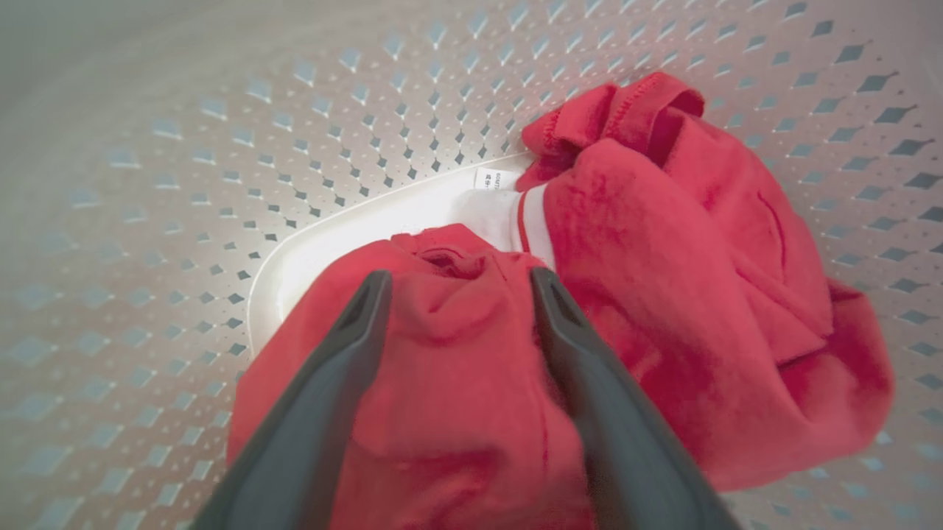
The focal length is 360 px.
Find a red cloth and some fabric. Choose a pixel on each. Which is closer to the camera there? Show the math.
Red cloth: at (745, 339), depth ≈ 9.5 cm
Fabric: at (463, 458), depth ≈ 7.4 cm
Depths: 7.4 < 9.5
Closer: fabric
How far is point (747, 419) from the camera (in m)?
0.095
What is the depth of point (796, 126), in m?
0.135
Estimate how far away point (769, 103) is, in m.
0.137
